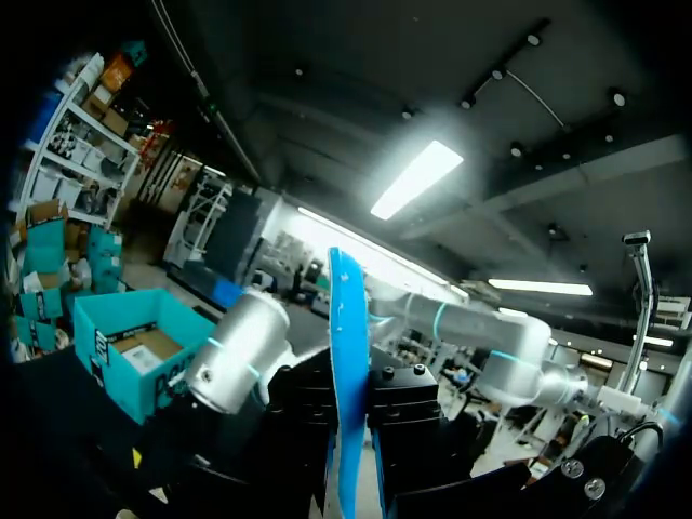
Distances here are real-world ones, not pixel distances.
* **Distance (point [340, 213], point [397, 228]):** 122 centimeters
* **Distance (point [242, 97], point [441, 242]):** 445 centimeters
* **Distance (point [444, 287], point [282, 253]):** 368 centimeters
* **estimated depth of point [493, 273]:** 437 centimeters
